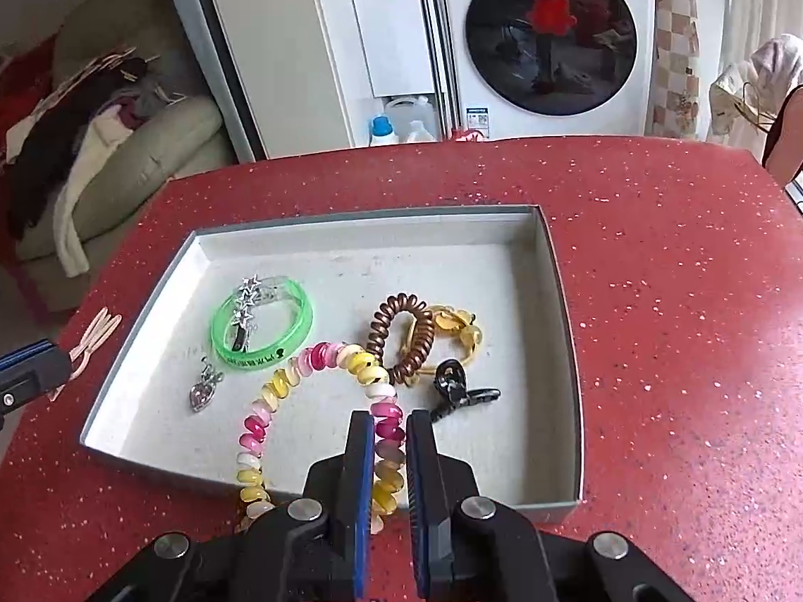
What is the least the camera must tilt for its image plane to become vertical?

46°

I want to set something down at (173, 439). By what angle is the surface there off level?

2°

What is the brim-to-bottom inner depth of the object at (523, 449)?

3 centimetres

